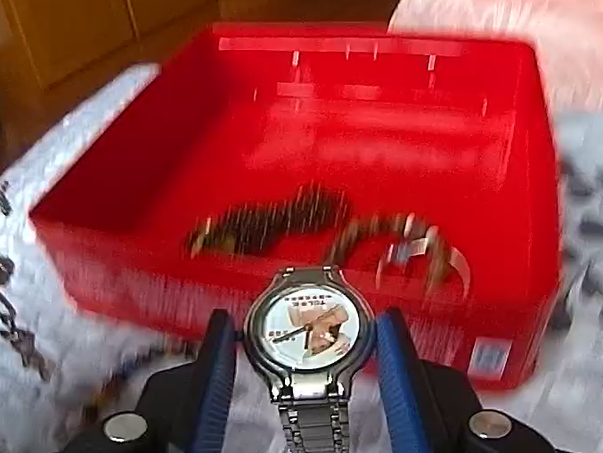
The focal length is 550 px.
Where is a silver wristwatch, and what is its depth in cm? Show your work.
Pixel: (307, 337)
Endpoints: (247, 355), (352, 377)
Size in the image = √((352 - 247)² + (377 - 355)²) = 107 px
Actual size ≈ 2.3 cm
Distance from the camera = focal length · actual size / size in the image = 550 · 2.3 / 107 = 11.8 cm
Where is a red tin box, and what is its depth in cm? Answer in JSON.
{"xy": [436, 127], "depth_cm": 38.7}
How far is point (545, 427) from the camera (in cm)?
20.4
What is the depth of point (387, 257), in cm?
29.0
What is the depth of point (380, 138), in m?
0.385
